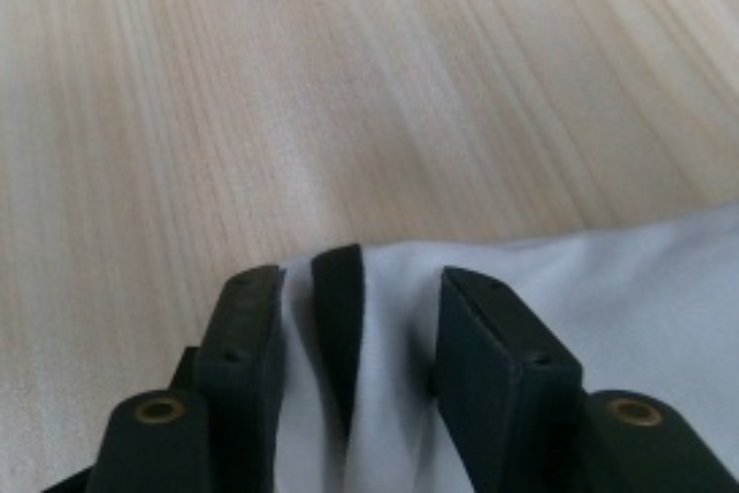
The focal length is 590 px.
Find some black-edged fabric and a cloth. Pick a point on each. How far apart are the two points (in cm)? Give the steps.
Black-edged fabric: pixel (337, 266), depth ≈ 9.7 cm
Cloth: pixel (710, 310), depth ≈ 11.6 cm
Gap across the image ≈ 7.6 cm
Depth gap = 11.6 - 9.7 = 1.9 cm
Distance = √(gap across the image² + depth gap²) = √(7.6² + 1.9²) = 7.8 cm
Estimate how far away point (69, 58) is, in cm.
13.6
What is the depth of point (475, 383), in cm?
8.0
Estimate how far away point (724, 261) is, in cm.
12.2
